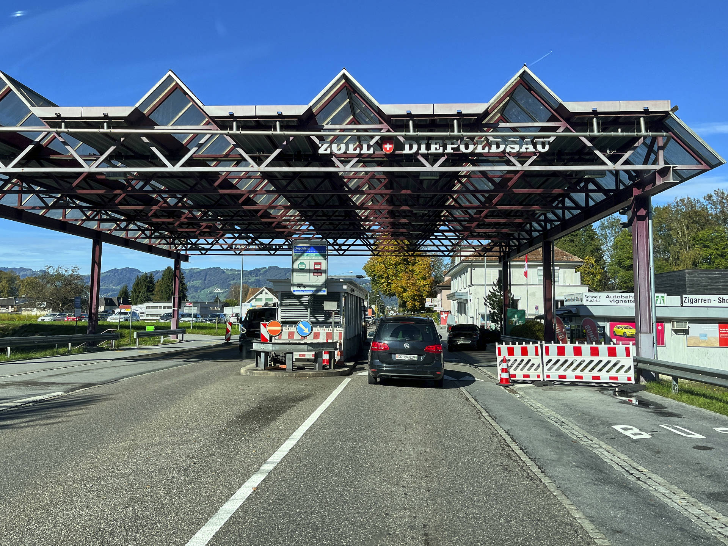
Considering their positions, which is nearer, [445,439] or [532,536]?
[532,536]

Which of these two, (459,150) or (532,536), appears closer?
(532,536)

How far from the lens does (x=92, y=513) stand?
441cm

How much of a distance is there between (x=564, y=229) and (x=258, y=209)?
13274 mm

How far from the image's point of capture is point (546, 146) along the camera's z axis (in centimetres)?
1445

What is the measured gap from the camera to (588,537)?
4.02m

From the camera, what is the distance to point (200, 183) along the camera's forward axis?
20.1m

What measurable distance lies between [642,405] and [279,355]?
10158 mm

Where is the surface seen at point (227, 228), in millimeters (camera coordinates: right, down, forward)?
(-7573, -2454, 30234)

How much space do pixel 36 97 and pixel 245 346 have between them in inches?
571

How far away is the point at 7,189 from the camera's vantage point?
2022 centimetres

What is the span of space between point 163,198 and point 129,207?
5.23 feet

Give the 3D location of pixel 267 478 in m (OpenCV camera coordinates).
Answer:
(-0.95, 2.04, 5.40)

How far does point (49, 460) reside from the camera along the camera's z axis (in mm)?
6098

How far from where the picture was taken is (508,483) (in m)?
5.42

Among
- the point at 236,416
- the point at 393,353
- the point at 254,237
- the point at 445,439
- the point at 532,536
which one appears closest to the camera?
the point at 532,536

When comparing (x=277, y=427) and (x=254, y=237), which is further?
(x=254, y=237)

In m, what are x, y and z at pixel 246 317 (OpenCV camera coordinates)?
(-5.56, 2.09, 25.77)

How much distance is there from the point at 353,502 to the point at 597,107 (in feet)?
43.3

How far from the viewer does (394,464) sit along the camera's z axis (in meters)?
6.05

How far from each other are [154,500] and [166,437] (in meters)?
2.73

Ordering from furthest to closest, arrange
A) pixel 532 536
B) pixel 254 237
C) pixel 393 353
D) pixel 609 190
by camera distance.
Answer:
pixel 254 237
pixel 609 190
pixel 393 353
pixel 532 536

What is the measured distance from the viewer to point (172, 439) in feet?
23.7
